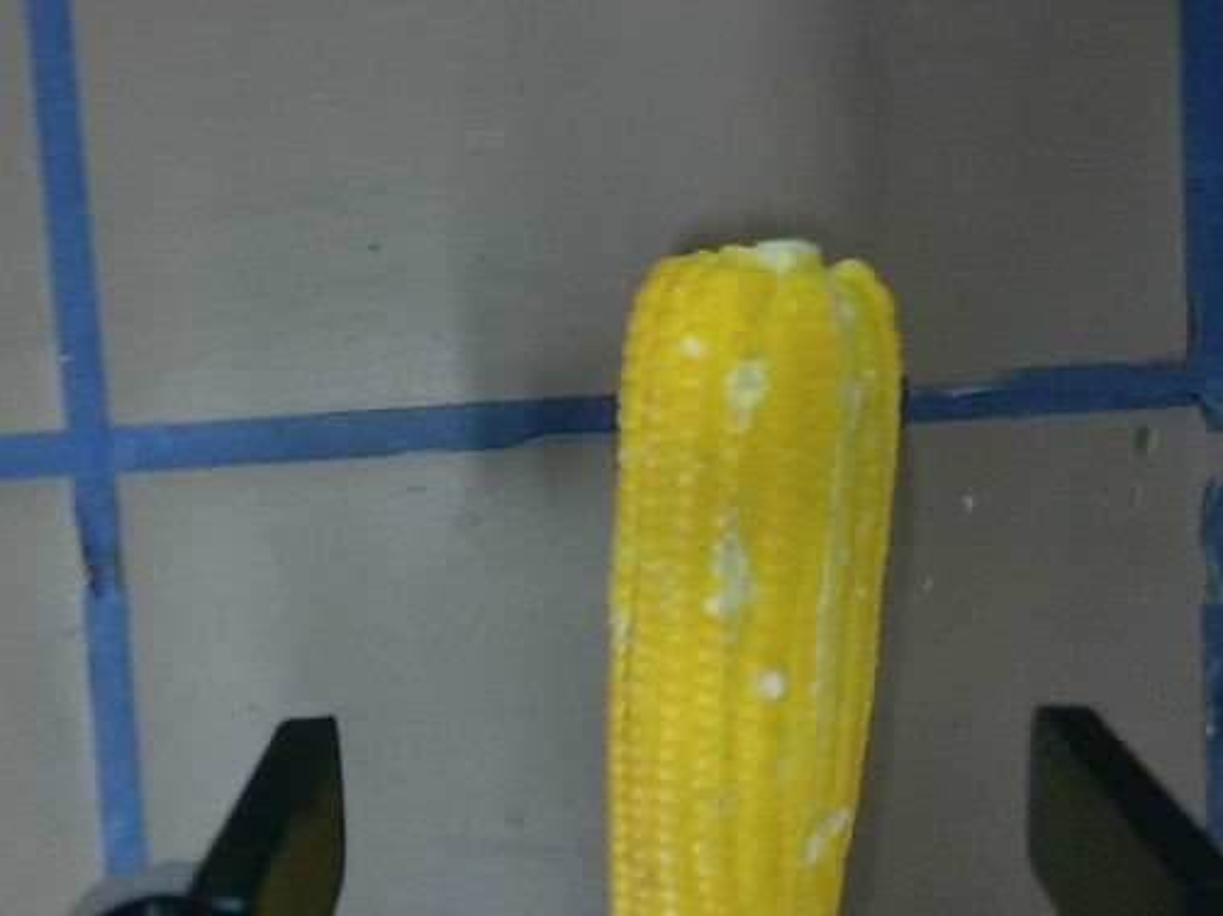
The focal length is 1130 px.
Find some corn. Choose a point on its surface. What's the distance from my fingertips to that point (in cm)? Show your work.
Where the fingertips would meet: at (676, 740), depth ≈ 16.0 cm
Corn: at (763, 356), depth ≈ 18.9 cm
Ahead = object depth - fingertip depth = 18.9 - 16.0 = 2.9 cm
Right of the fingertips ≈ 1.7 cm
Down from the fingertips ≈ -5.4 cm
Total distance = √(ahead² + right² + down²) = √(2.9² + 1.7² + (-5.4)²) = 6.4 cm
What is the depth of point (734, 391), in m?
0.190
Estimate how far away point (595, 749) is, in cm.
24.4
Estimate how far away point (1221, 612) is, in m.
0.235
